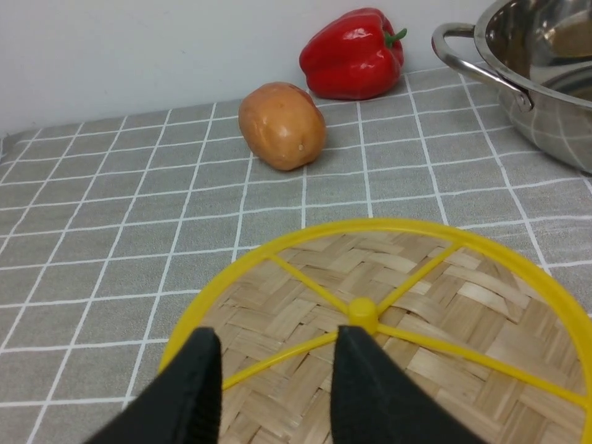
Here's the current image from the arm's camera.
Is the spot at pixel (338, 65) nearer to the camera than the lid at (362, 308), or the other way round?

the lid at (362, 308)

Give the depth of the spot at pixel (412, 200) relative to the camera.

385 millimetres

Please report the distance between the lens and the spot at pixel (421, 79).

517 millimetres

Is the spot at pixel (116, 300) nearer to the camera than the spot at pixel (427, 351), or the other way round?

the spot at pixel (427, 351)

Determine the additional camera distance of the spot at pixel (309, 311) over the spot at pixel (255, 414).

45 millimetres

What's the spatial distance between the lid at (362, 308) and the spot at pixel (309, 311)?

32 millimetres

